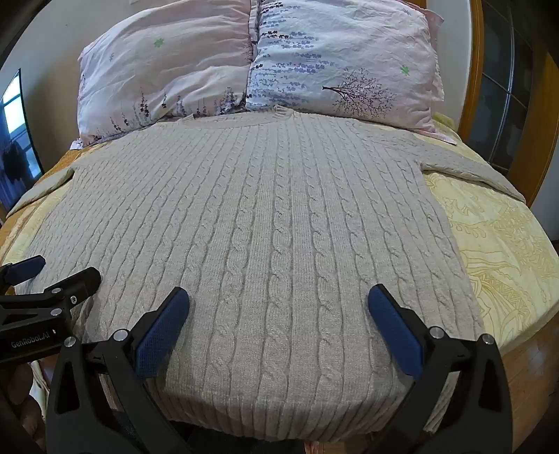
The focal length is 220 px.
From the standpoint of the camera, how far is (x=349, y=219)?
135 millimetres

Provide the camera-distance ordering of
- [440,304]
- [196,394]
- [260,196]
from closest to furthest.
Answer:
[196,394] → [440,304] → [260,196]

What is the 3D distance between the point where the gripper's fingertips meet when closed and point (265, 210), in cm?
5.0

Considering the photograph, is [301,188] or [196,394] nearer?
[196,394]

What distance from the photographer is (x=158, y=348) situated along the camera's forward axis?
0.213 feet

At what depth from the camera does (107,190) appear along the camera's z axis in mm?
170

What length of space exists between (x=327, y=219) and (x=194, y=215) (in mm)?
88

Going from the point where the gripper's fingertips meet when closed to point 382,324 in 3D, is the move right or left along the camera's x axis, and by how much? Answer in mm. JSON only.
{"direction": "right", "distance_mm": 46}

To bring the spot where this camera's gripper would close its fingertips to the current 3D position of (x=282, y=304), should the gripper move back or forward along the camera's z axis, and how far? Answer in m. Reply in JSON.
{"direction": "back", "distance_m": 0.035}

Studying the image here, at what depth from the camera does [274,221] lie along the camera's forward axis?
0.439ft

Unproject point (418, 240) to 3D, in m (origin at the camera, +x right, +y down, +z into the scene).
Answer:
(0.092, 0.009, 0.121)

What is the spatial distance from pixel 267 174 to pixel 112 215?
0.454 ft

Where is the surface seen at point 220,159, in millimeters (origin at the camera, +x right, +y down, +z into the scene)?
(-60, -68, 204)

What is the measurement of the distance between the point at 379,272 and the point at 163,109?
0.483 m

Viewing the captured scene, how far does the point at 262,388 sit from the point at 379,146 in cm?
26.9

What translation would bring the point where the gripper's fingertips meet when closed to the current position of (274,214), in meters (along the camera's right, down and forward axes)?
(-0.004, -0.044, 0.009)

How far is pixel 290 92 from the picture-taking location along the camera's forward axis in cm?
33.1

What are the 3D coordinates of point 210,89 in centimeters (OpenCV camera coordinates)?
(-13.7, -27.2, 34.6)

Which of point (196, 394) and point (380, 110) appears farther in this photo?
point (380, 110)

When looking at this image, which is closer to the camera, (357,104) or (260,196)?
(260,196)

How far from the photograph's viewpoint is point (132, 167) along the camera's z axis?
209 millimetres

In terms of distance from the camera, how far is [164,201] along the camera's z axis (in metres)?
0.150

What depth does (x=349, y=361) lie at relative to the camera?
78mm

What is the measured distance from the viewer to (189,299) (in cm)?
9.4

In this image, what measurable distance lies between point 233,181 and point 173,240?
0.232 ft

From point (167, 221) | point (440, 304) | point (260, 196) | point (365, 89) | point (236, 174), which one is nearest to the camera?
point (440, 304)
